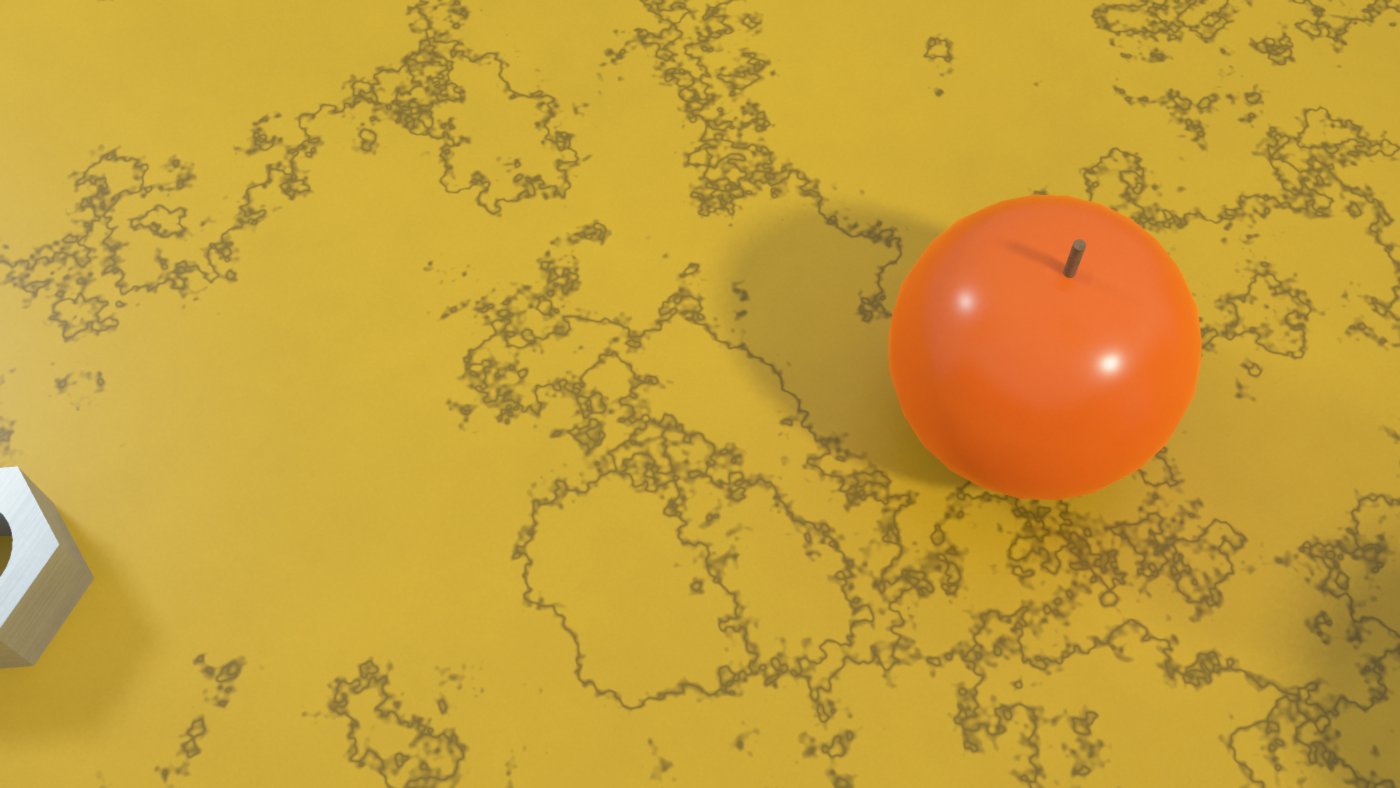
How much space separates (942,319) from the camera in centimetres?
30.8

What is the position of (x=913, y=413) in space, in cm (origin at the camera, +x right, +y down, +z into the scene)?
(4.5, 0.4, 32.2)

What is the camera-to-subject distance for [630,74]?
403mm

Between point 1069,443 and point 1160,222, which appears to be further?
point 1160,222

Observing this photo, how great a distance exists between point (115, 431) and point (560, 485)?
106 mm

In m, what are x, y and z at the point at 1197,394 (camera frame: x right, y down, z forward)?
(0.116, 0.000, 0.356)

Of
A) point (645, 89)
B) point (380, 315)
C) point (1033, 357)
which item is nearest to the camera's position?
point (1033, 357)

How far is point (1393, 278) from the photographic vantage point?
37.0 centimetres

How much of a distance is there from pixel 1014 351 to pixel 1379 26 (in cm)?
18.4

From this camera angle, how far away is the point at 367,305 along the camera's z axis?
14.63 inches

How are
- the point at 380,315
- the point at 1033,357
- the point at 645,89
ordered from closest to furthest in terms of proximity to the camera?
1. the point at 1033,357
2. the point at 380,315
3. the point at 645,89

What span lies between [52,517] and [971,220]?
210 millimetres

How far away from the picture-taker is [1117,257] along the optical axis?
30.5cm

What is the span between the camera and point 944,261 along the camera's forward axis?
1.031 ft

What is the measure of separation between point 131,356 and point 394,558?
8.6 centimetres

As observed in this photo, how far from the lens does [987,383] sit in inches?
11.88

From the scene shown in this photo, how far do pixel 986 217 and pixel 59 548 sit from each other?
20.7 centimetres

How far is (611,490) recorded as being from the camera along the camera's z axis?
13.68 inches

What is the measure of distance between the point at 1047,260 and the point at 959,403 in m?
0.03

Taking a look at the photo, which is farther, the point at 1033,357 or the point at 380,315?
the point at 380,315

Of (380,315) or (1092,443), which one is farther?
(380,315)

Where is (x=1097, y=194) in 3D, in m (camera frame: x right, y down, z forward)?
(0.100, -0.050, 0.383)

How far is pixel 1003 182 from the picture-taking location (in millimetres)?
385
